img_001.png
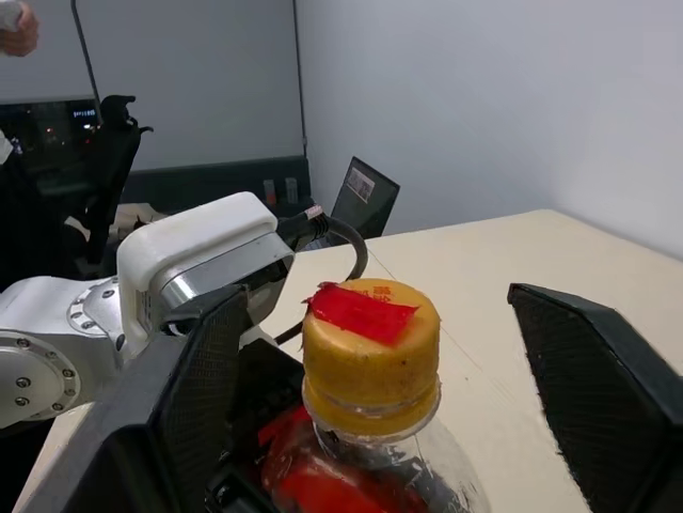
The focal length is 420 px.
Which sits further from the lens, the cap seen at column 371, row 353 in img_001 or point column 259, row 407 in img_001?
Point column 259, row 407 in img_001 is farther.

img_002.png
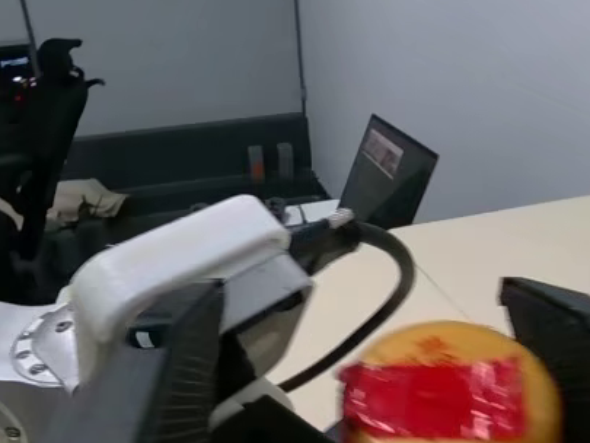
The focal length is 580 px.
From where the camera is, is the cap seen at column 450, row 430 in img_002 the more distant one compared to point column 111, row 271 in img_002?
no

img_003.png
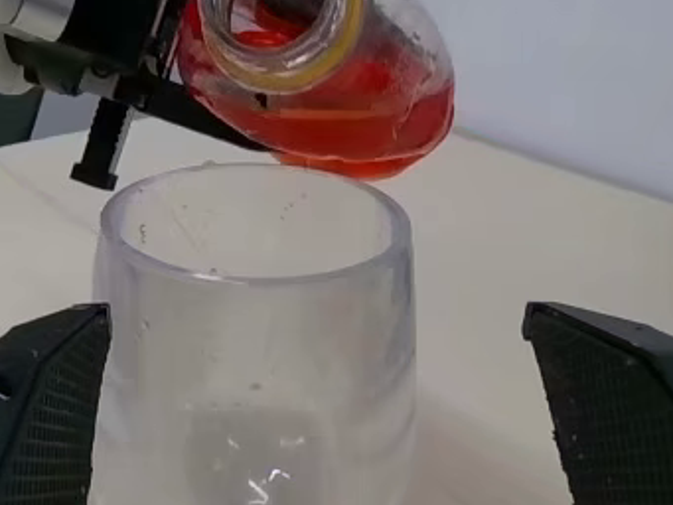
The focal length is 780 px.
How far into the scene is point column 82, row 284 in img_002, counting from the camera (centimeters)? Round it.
The depth is 11 centimeters.

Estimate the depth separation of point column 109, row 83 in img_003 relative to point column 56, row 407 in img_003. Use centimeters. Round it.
The gap is 12 centimeters.

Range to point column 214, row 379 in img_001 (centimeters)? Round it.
8 centimeters from the camera.

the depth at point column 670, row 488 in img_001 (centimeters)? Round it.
The depth is 6 centimeters.

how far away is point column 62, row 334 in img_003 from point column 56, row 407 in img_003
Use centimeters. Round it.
~1 centimeter

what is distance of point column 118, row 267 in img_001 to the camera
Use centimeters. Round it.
That's 13 centimeters.

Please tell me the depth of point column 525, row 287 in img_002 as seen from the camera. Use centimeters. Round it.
9 centimeters.

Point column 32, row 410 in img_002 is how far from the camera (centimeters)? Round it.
Roughly 18 centimeters from the viewpoint.

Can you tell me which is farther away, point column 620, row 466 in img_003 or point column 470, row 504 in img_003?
Point column 470, row 504 in img_003 is farther.

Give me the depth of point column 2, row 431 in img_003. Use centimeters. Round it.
It's about 6 centimeters away.

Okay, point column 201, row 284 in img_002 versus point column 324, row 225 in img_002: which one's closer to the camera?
That's point column 201, row 284 in img_002.

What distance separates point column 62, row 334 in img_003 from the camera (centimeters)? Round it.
The camera is 8 centimeters from point column 62, row 334 in img_003.

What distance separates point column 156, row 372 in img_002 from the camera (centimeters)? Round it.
7 centimeters.

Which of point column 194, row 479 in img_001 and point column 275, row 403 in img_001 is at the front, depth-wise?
Point column 194, row 479 in img_001 is closer.

